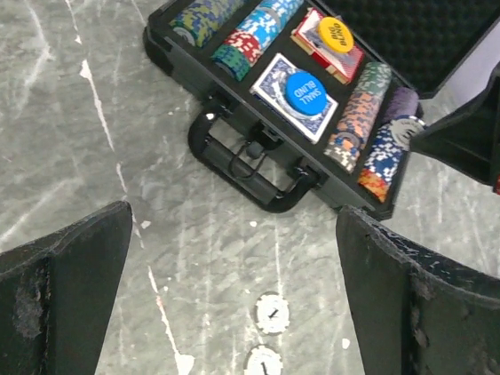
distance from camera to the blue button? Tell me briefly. 40.2 cm.
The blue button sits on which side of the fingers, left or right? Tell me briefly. right
